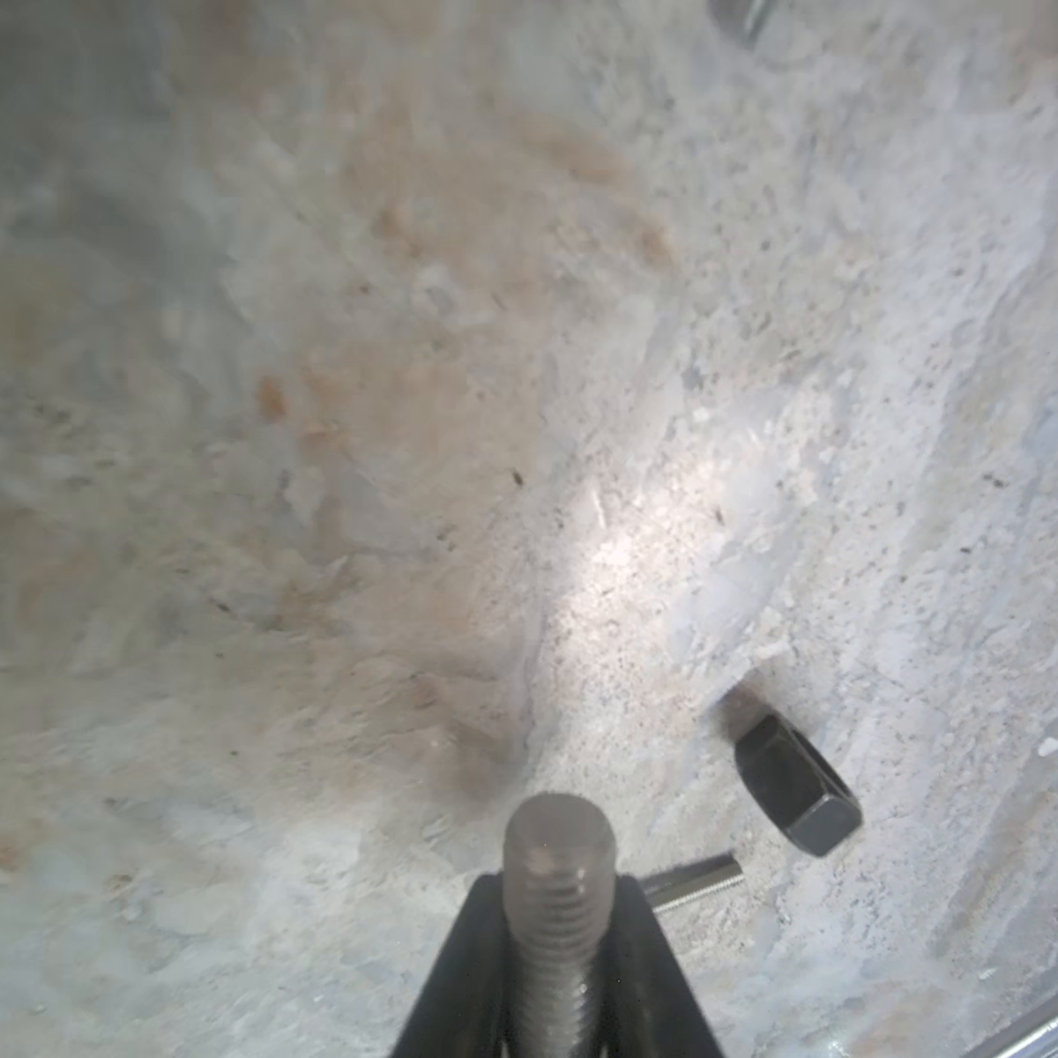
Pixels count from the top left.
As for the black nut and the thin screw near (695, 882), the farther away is the thin screw.
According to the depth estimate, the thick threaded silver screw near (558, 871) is 8 cm from the camera.
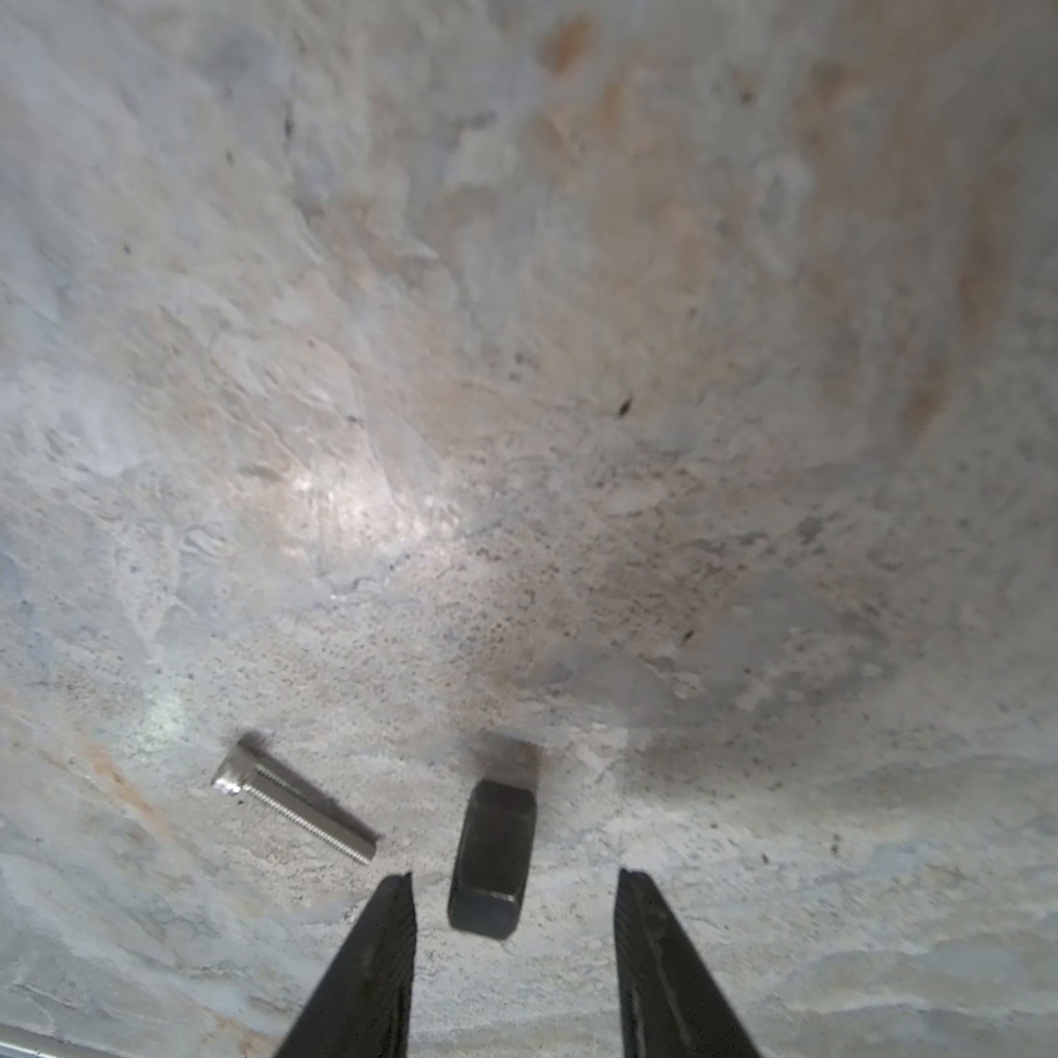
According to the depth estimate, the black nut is 10 cm from the camera.
